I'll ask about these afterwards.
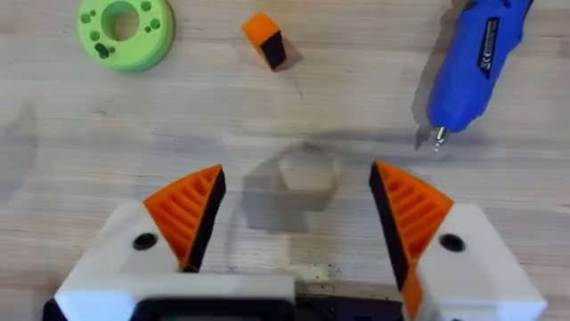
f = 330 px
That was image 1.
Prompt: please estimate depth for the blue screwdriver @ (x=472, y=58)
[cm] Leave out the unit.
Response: 27.3

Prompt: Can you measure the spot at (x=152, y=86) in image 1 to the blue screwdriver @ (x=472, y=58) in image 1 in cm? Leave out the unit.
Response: 29.9

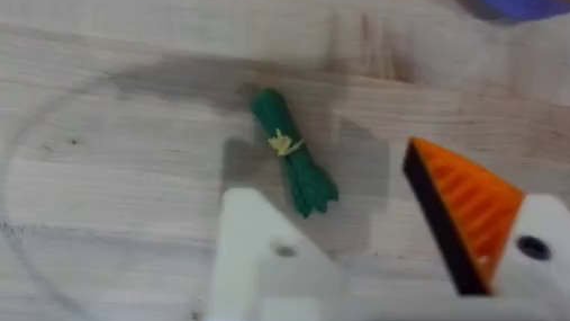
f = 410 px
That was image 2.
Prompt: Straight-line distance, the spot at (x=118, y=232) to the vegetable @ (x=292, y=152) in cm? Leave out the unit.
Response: 14.5

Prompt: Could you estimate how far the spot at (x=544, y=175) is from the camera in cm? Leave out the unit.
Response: 35.4

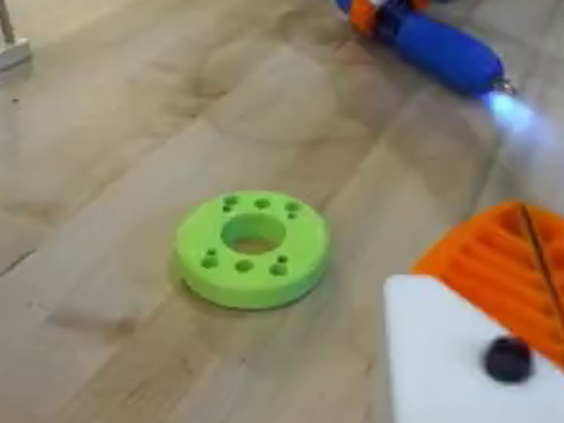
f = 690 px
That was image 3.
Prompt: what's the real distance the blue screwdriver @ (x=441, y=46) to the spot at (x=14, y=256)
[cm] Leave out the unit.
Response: 38.3

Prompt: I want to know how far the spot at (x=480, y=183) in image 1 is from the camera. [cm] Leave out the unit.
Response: 31.6

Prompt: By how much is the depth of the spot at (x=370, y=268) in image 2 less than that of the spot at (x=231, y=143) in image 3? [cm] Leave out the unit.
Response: 18.6

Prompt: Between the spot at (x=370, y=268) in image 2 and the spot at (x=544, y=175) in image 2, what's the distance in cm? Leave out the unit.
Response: 16.8

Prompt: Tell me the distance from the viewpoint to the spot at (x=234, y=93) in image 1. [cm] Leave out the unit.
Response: 32.6

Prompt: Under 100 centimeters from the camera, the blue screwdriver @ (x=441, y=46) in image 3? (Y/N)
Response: Y

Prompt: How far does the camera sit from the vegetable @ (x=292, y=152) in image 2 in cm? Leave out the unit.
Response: 30.9

